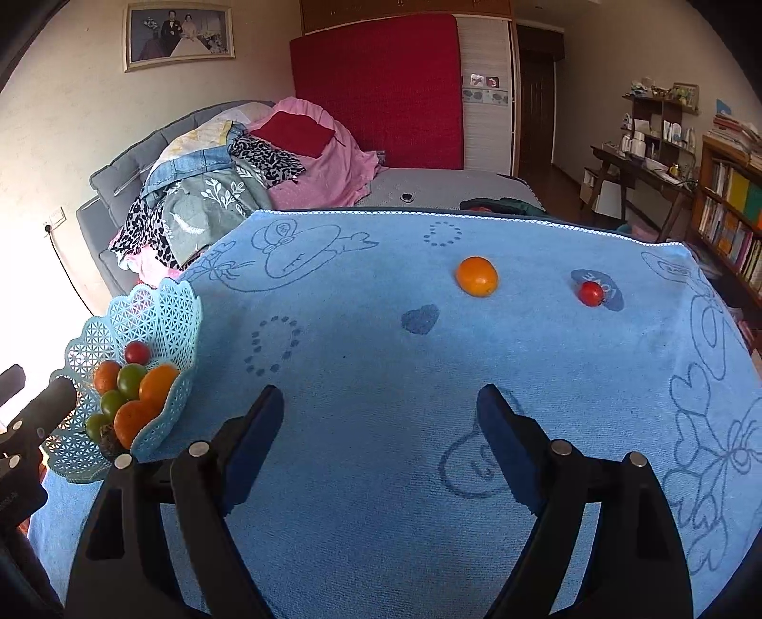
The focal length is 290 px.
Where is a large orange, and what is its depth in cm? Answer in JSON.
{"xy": [477, 276], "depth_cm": 25.0}
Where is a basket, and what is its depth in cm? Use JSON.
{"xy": [165, 316], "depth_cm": 23.9}
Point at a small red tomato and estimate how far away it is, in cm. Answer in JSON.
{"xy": [136, 351], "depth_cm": 21.1}
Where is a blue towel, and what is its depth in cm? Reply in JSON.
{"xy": [379, 506], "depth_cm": 14.1}
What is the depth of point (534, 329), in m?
0.229
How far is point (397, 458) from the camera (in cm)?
16.3
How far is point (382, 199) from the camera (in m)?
1.469
